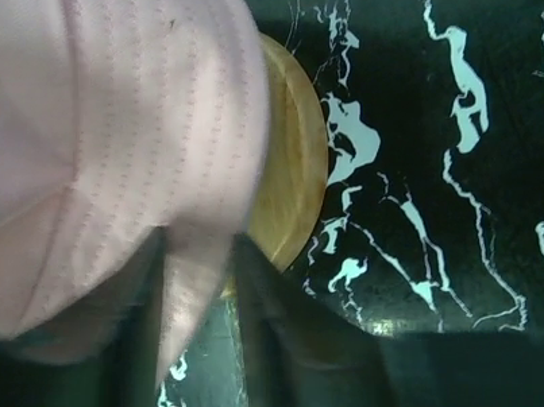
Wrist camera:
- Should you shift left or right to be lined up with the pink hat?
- Left.
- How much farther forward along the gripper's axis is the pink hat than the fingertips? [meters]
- ~0.021 meters.
